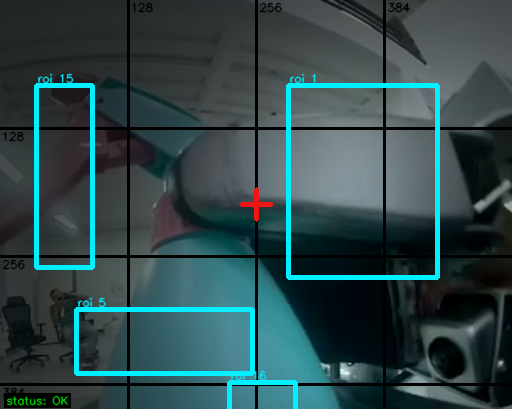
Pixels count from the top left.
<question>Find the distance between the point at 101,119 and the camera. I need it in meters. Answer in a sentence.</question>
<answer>From the viewpoint of this photo, the point at 101,119 is 0.122 metres away.</answer>
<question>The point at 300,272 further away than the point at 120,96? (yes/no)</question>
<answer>No.</answer>
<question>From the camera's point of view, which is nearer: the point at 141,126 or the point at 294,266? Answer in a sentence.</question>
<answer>Comparing the point at 141,126 and the point at 294,266, the smaller distance from the camera belongs to the point at 294,266.</answer>
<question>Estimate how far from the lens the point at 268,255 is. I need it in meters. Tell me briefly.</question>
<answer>The depth at the point at 268,255 is 0.097 metres.</answer>
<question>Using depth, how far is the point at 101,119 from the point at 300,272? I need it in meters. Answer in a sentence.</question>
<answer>Taking depth into account, the point at 101,119 and the point at 300,272 are 0.133 metres apart.</answer>
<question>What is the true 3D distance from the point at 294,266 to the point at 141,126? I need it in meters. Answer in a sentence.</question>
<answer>The estimated distance from the point at 141,126 to the point at 294,266 is 0.106 metres.</answer>
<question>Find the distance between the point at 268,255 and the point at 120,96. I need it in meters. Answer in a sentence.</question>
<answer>The direct distance between the point at 268,255 and the point at 120,96 works out to 0.126 metres.</answer>
